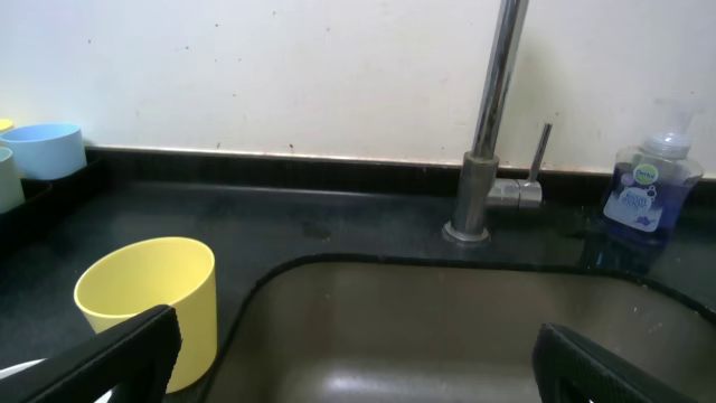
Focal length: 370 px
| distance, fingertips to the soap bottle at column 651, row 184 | 429 mm. |
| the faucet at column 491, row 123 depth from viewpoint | 354 mm. |
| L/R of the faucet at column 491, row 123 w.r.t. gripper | Right. |
